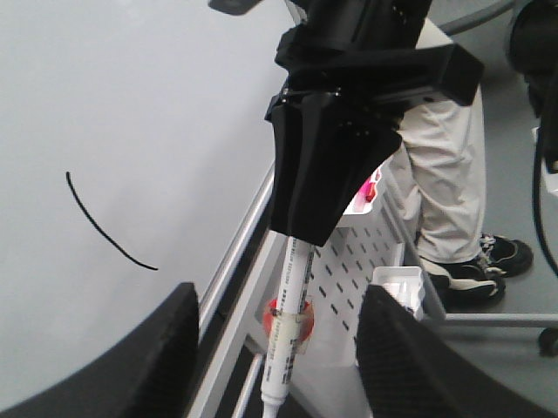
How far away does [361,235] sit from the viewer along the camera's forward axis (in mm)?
779

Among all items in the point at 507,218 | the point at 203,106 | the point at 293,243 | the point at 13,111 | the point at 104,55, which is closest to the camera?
the point at 293,243

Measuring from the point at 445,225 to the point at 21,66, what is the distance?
996 mm

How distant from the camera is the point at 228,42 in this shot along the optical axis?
1.637 feet

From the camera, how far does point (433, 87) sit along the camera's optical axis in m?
0.17

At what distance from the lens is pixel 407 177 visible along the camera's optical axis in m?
1.05

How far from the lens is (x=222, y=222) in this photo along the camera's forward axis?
447 millimetres

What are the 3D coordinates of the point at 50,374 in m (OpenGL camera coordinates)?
(-0.149, -0.118, -0.281)

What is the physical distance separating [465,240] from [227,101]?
0.83 meters

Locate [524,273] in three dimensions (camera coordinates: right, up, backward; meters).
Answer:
(0.677, -0.227, -1.200)

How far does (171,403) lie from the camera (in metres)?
0.09

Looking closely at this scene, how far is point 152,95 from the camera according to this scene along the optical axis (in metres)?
0.39

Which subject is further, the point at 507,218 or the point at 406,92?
the point at 507,218

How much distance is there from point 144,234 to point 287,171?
0.610 feet

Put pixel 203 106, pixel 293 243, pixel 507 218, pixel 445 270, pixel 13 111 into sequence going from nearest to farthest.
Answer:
1. pixel 293 243
2. pixel 13 111
3. pixel 203 106
4. pixel 445 270
5. pixel 507 218

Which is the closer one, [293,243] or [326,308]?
[293,243]

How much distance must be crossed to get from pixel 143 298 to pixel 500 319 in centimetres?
96.3

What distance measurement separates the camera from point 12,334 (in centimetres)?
26.7

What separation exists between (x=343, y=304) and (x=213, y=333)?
0.31 metres

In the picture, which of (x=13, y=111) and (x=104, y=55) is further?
(x=104, y=55)

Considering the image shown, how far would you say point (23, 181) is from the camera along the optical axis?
0.938 ft

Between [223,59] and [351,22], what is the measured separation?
1.000 feet

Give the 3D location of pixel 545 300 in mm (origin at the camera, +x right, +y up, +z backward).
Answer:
(683, -281, -1116)
